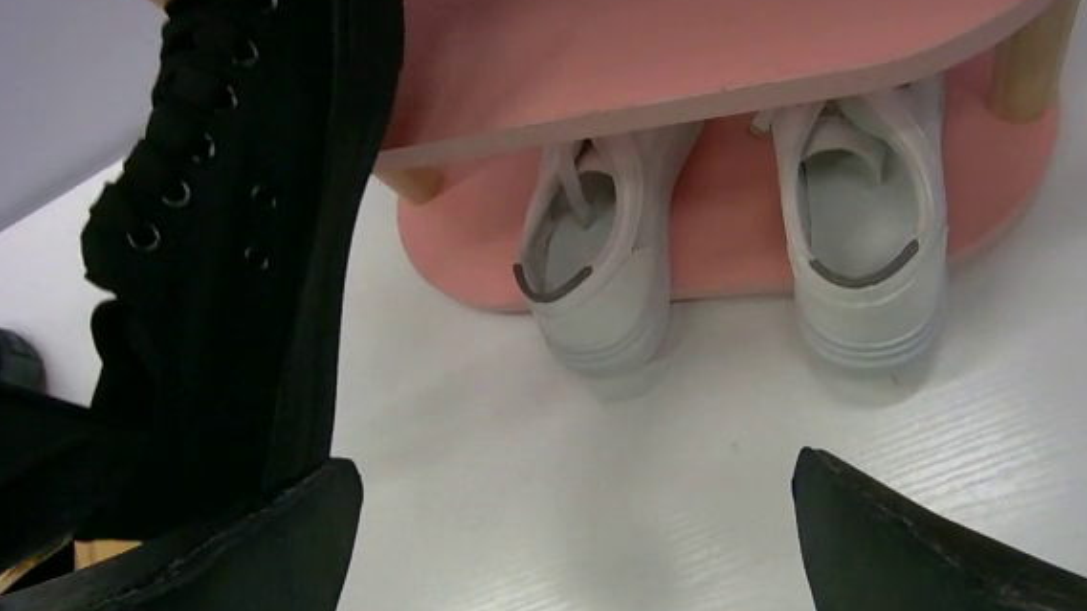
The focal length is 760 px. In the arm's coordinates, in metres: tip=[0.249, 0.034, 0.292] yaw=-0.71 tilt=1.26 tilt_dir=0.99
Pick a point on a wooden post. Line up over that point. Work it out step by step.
Wooden post: pixel (1028, 62)
Where the gripper would land: (794, 584)
Error right in the picture ≈ 0.138 m
Error up in the picture ≈ 0.214 m
Picture right, in the arm's axes = (cos(yaw), sin(yaw)) = (cos(-0.71), sin(-0.71)) = (0.758, -0.652)
Picture up, in the arm's axes = (-sin(yaw), cos(yaw)) = (0.652, 0.758)
Move = error right * picture right + error up * picture up = 0.138 * (0.758, -0.652) + 0.214 * (0.652, 0.758) = (0.244, 0.072) m
Goal = tip + move = (0.249, 0.034) + (0.244, 0.072) = (0.493, 0.106) m
Distance to move = sqrt(0.244^2 + 0.072^2) = 0.254 m
Lined up before moving (within 0.02 m)? 0.254 >= 0.02, so no
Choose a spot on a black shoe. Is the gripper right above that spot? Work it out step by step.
Black shoe: pixel (217, 240)
Where the gripper would land: (794, 584)
Error right in the picture ≈ -0.137 m
Error up in the picture ≈ 0.095 m
Picture right, in the arm's axes = (cos(yaw), sin(yaw)) = (cos(-0.71), sin(-0.71)) = (0.758, -0.652)
Picture up, in the arm's axes = (-sin(yaw), cos(yaw)) = (0.652, 0.758)
Move = error right * picture right + error up * picture up = -0.137 * (0.758, -0.652) + 0.095 * (0.652, 0.758) = (-0.042, 0.161) m
Goal = tip + move = (0.249, 0.034) + (-0.042, 0.161) = (0.207, 0.195) m
Distance to move = sqrt((-0.042)^2 + 0.161^2) = 0.166 m
Lined up (within 0.02 m)? 0.166 >= 0.02, so no
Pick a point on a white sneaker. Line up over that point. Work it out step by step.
White sneaker: pixel (590, 272)
Where the gripper would land: (794, 584)
Error right in the picture ≈ -0.062 m
Error up in the picture ≈ 0.133 m
Picture right, in the arm's axes = (cos(yaw), sin(yaw)) = (cos(-0.71), sin(-0.71)) = (0.758, -0.652)
Picture up, in the arm's axes = (-sin(yaw), cos(yaw)) = (0.652, 0.758)
Move = error right * picture right + error up * picture up = -0.062 * (0.758, -0.652) + 0.133 * (0.652, 0.758) = (0.040, 0.141) m
Goal = tip + move = (0.249, 0.034) + (0.040, 0.141) = (0.289, 0.175) m
Distance to move = sqrt(0.040^2 + 0.141^2) = 0.147 m
Lined up before moving (within 0.02 m)? 0.147 >= 0.02, so no
